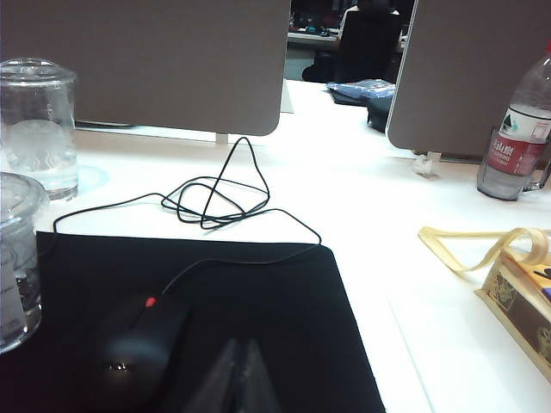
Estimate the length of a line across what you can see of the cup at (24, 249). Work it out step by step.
Real span ≈ 11.8 cm
Opposite edges: (24, 176), (24, 341)
Span in the image = 341 - 176 = 165 px
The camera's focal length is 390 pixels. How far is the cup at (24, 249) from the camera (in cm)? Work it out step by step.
Depth = focal length * real span / span in the image = 390 * 11.8 / 165 = 27.9 cm
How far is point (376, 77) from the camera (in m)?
2.991
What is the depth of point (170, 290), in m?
0.346
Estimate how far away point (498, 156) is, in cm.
59.2
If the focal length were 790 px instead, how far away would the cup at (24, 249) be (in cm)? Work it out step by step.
Depth = focal length * real span / span in the image = 790 * 11.8 / 165 = 56.5 cm
